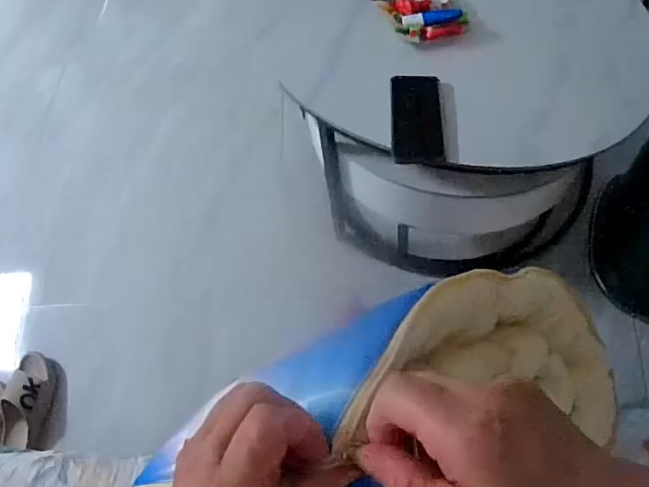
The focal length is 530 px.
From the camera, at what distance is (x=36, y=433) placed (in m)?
1.030

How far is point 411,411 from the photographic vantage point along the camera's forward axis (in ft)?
0.660

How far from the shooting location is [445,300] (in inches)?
11.95

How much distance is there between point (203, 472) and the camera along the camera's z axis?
205 millimetres

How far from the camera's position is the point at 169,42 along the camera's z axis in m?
1.655

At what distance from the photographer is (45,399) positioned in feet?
3.484

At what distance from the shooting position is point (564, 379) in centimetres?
38.0

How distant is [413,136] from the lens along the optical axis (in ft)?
2.437

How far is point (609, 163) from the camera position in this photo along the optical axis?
1.078m
